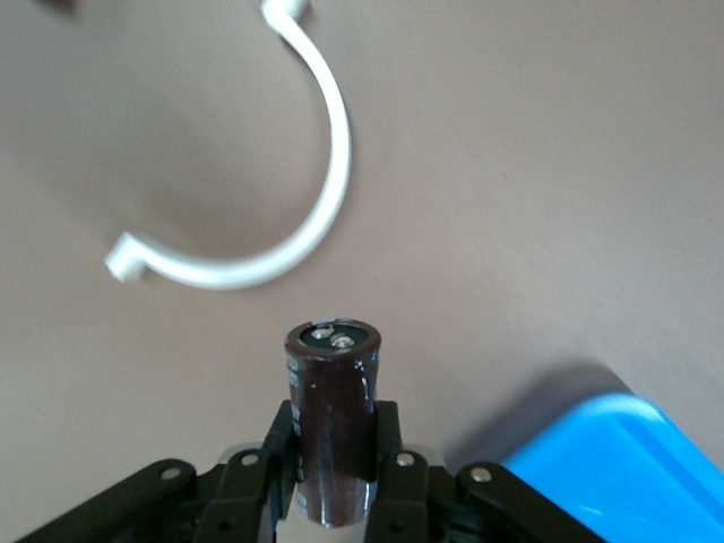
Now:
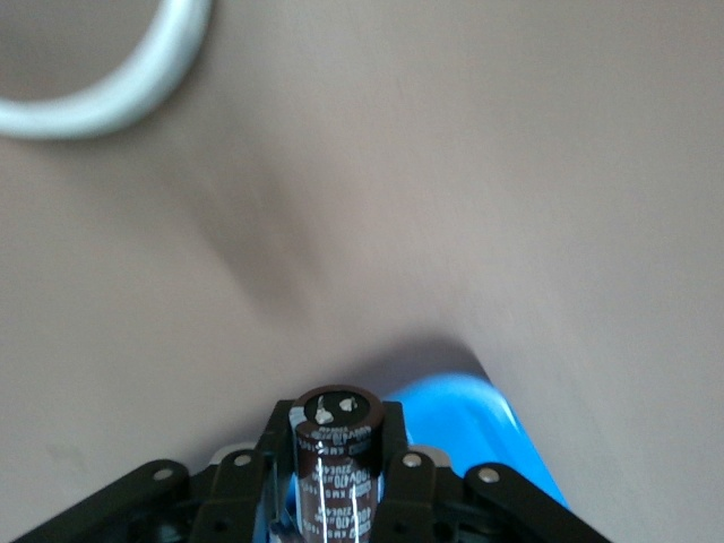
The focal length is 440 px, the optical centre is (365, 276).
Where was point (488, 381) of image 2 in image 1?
[632, 393]
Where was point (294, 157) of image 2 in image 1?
[430, 249]
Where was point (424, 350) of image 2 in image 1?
[568, 377]
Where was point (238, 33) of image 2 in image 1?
[370, 169]
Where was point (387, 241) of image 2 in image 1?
[518, 296]
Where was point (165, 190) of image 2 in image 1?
[334, 298]
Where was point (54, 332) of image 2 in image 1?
[264, 426]
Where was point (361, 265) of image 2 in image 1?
[500, 320]
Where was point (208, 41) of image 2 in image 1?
[349, 180]
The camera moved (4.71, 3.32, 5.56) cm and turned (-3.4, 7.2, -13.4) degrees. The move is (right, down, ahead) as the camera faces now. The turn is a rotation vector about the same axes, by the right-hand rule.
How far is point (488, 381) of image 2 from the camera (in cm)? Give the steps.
Same point in image 1: (632, 393)
Lens distortion: small
Corrected for the turn = (632, 393) rotated by (3.4, -7.2, 13.4) degrees = (530, 407)
Disparity in x = 530 - 488 = 42 px
Pixels from centre = 530 - 365 = 165 px
Depth = (focal length * move right - pixels from centre * move ahead) / disparity = (440 * 4.71 - 165 * 5.56) / 42 = (2072.4 - 917.4) / 42 = 1155 / 42 = 27.5 cm
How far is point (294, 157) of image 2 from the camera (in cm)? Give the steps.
Same point in image 1: (430, 249)
Lens distortion: small
Corrected for the turn = (430, 249) rotated by (3.4, -7.2, 13.4) degrees = (382, 233)
Disparity in x = 382 - 294 = 88 px
Pixels from centre = 382 - 365 = 17 px
Depth = (focal length * move right - pixels from centre * move ahead) / disparity = (440 * 4.71 - 17 * 5.56) / 88 = (2072.4 - 94.52) / 88 = 1977.88 / 88 = 22.5 cm
